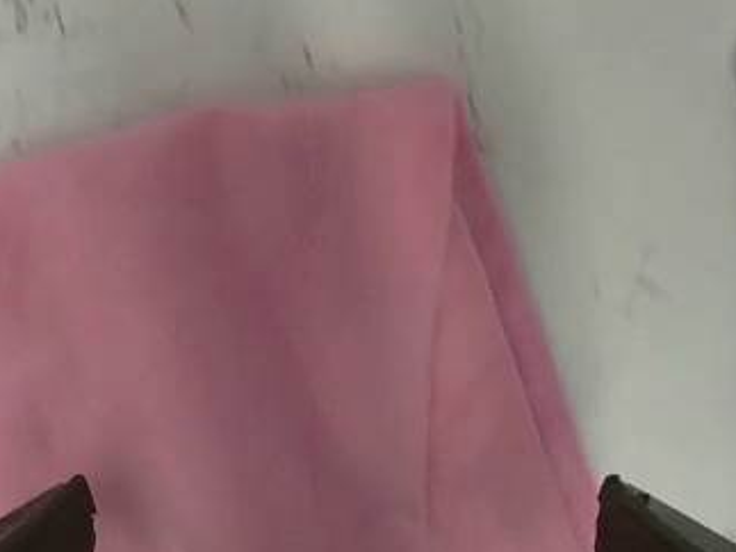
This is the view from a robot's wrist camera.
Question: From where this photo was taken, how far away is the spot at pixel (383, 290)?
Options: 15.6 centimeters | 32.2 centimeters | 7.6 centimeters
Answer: 15.6 centimeters

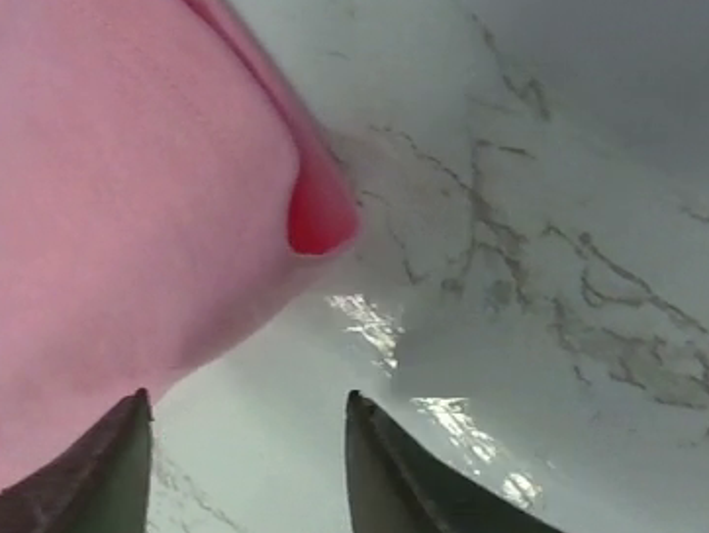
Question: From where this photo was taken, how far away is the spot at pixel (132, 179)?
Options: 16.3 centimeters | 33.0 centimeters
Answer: 16.3 centimeters

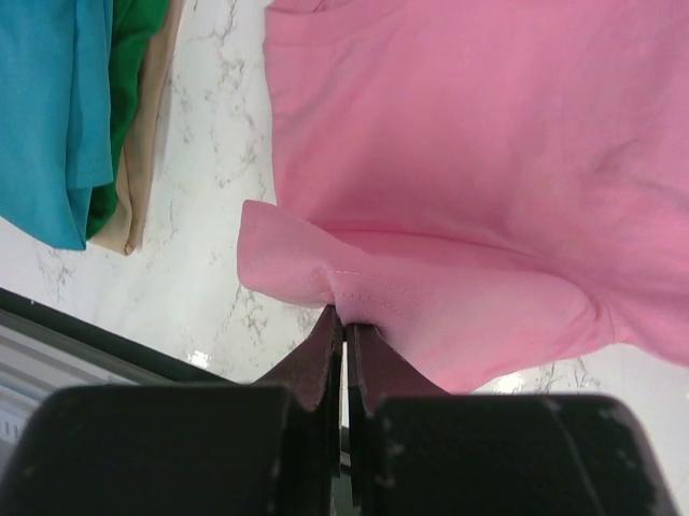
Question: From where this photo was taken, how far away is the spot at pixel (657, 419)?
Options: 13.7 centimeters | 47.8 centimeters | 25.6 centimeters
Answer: 25.6 centimeters

